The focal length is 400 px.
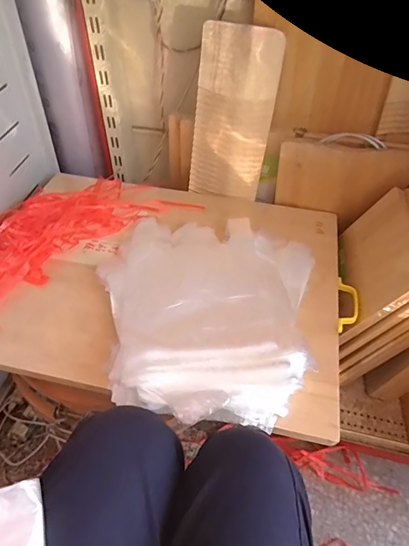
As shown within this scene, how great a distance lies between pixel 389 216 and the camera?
2.439 ft

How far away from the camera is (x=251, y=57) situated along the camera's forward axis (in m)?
0.751

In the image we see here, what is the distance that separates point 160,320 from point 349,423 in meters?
0.437

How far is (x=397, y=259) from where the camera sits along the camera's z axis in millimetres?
690

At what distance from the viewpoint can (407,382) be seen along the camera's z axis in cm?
77.3

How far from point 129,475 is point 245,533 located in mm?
129

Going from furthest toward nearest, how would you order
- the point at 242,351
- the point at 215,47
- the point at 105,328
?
the point at 215,47, the point at 105,328, the point at 242,351

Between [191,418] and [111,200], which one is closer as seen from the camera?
[191,418]

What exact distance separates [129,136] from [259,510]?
854 mm

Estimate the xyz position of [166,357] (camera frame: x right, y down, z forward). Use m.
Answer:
(-0.051, 0.115, 0.547)

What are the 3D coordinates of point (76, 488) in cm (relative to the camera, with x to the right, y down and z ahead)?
(-12.9, 21.6, 40.5)

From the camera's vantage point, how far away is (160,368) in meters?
0.537

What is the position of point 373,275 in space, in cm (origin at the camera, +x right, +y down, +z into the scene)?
(30.5, 0.4, 73.0)

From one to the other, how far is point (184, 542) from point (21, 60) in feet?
2.911

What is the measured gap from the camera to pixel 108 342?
630mm

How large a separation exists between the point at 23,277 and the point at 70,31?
51.6cm

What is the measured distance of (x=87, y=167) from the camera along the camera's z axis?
41.03 inches

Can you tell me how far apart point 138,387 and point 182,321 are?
131 millimetres

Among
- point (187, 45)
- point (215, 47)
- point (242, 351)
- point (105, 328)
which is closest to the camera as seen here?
point (242, 351)

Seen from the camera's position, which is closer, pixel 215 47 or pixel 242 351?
pixel 242 351

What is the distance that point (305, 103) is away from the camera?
841 mm

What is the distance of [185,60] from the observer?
855mm
